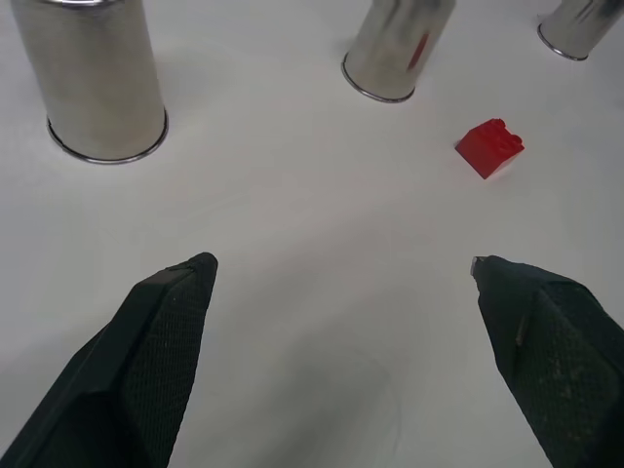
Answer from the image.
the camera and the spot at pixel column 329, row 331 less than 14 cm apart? No
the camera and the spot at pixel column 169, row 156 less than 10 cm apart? No
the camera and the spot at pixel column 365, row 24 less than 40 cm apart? Yes
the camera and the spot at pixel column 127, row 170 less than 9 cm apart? No
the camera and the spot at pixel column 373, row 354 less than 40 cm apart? Yes
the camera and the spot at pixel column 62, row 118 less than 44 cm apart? Yes
